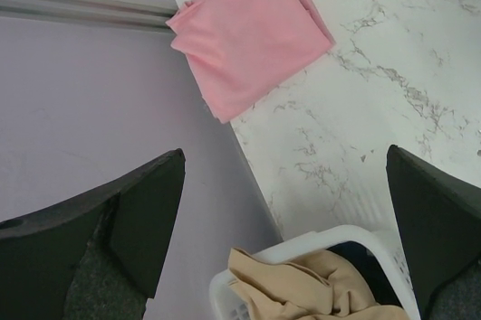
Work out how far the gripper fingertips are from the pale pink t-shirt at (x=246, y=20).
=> 35.0 cm
